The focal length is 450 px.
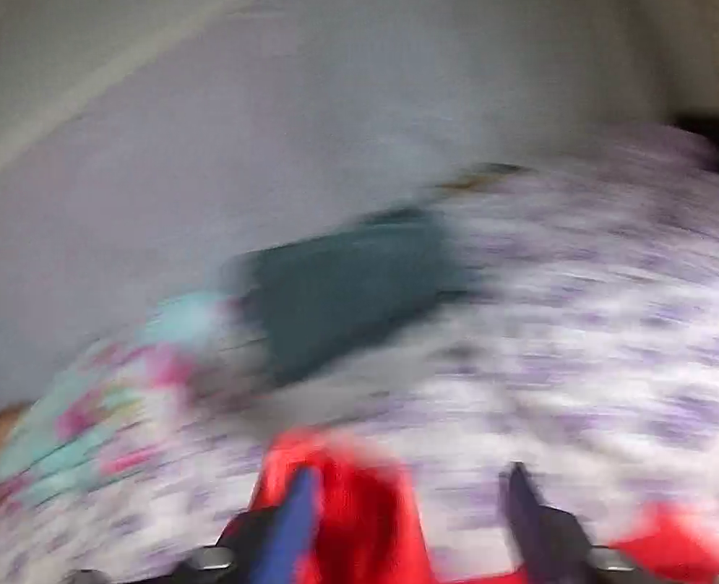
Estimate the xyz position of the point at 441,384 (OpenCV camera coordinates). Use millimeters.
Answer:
(81, 90, 426)

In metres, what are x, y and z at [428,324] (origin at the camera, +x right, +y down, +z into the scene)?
(0.066, 0.031, 0.419)

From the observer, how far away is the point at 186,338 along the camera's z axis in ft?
2.286

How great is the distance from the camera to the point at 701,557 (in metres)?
0.143

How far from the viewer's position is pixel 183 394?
2.028 ft

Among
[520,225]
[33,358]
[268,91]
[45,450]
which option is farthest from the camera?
[33,358]

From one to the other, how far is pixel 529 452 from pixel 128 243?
0.830 m

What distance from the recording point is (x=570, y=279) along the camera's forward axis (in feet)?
1.743

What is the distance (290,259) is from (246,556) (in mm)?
421

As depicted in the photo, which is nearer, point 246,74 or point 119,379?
point 119,379

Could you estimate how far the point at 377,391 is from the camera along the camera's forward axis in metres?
0.420

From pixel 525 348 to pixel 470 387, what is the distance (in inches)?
2.92

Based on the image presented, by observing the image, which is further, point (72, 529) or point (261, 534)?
point (72, 529)

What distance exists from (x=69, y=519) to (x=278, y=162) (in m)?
0.670

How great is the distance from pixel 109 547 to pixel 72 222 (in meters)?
0.695

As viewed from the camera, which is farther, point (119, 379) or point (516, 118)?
point (516, 118)

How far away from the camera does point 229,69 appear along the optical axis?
0.750m

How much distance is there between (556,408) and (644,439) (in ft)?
0.276

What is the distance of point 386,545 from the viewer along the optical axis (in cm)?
12.3

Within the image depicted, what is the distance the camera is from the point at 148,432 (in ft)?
1.648

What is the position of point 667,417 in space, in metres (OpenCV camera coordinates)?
(0.223, 0.084, 0.256)

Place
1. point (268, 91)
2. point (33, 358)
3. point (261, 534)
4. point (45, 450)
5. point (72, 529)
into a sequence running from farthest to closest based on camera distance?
point (33, 358) → point (268, 91) → point (45, 450) → point (72, 529) → point (261, 534)

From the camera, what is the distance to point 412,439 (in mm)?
361
